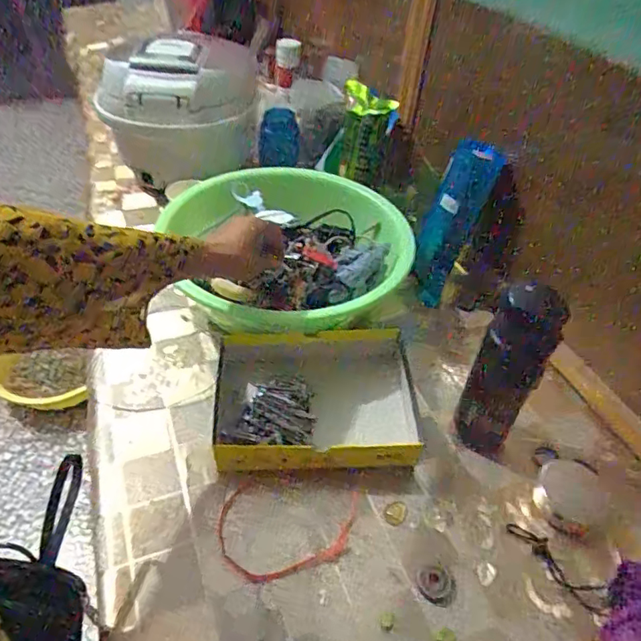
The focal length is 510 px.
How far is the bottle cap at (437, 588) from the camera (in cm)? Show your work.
Edges: (437, 565), (437, 606)
Actual span ≈ 3.9 cm
Span in pixels = 606 − 565 = 41 px
Depth = focal length × actual span ÷ span in pixels = 510 × 3.9 ÷ 41 = 48.5 cm
